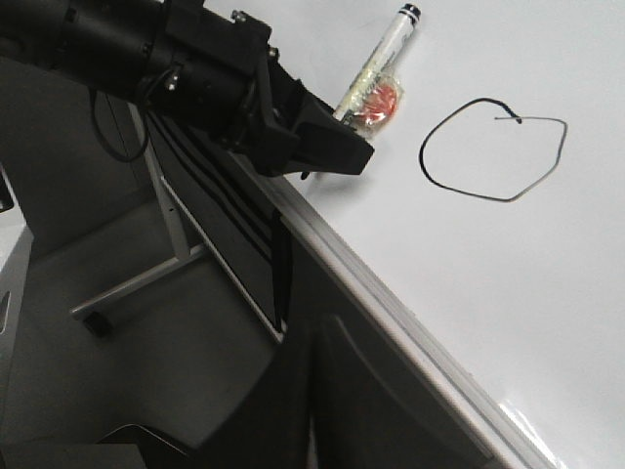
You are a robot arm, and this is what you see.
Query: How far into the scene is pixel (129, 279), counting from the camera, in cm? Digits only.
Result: 119.6
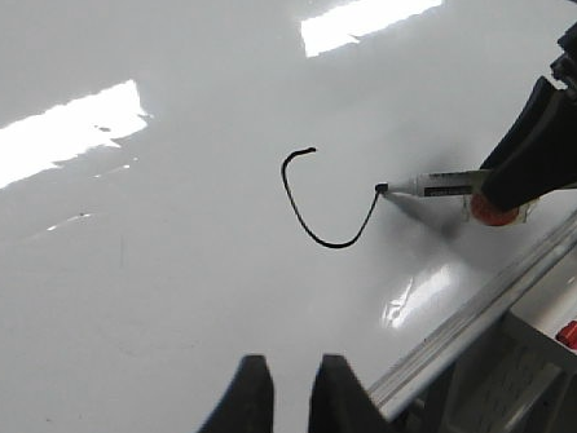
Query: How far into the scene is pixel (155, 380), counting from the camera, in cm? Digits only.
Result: 28.5
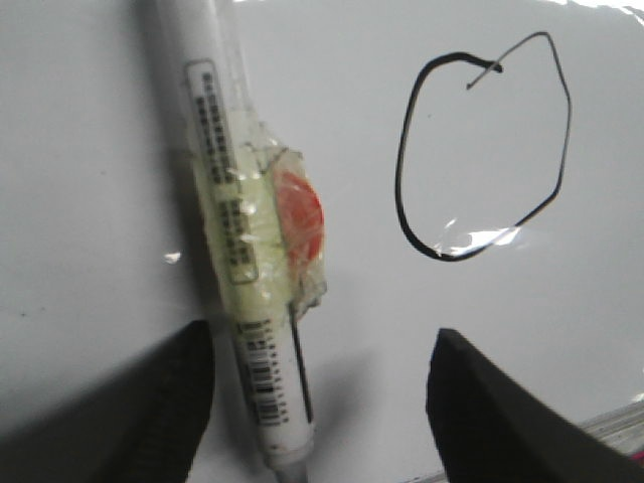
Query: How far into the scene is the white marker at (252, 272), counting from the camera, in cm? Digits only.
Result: 10.7
